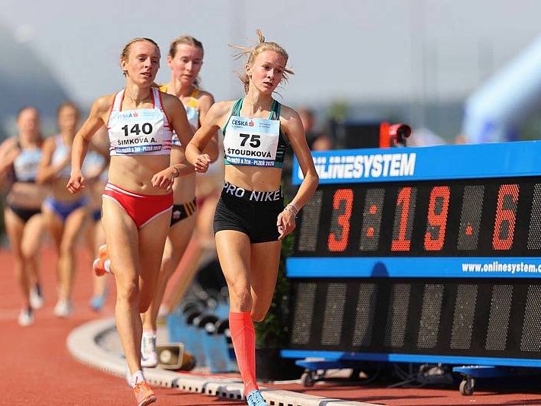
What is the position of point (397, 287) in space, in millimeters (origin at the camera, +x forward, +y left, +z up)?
(19578, -971, -646)

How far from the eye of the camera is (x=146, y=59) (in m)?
17.9

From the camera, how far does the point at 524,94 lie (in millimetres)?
71376

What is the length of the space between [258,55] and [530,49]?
2137 inches

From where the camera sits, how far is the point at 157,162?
18.2 metres

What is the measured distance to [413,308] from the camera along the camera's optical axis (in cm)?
1936

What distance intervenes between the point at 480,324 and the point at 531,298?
0.66 m

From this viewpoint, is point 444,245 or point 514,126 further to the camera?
point 514,126

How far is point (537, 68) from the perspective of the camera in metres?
69.3

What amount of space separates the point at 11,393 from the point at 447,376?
3.56 metres

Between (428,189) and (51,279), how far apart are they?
120 feet

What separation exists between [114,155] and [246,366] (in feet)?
7.66

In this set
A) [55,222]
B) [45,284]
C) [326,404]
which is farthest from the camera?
[45,284]

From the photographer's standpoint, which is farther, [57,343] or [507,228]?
[57,343]

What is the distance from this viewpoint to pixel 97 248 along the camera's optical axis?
36343 millimetres

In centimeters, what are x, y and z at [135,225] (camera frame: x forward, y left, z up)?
(1805, 95, -16)

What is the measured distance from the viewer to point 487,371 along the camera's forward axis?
18516 millimetres

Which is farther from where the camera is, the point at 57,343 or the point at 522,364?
the point at 57,343

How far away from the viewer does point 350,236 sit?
66.3ft

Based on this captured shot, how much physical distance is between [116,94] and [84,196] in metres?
14.5

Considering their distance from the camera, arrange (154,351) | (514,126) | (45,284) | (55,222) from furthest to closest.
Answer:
(514,126), (45,284), (55,222), (154,351)

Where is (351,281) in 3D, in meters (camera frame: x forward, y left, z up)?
(20.19, -0.64, -0.62)

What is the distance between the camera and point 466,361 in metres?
18.6
